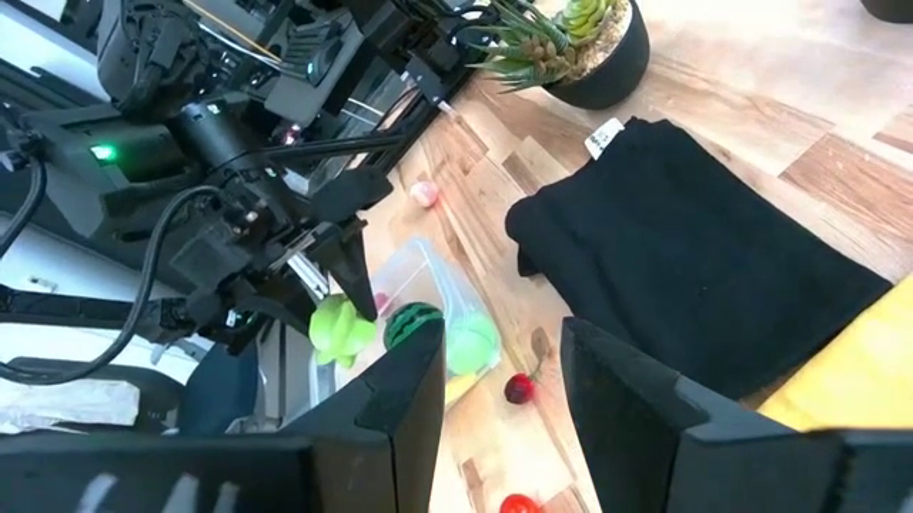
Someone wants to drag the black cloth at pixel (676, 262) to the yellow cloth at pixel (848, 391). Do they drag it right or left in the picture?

Right

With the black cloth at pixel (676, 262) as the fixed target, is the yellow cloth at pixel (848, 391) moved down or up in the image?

Up

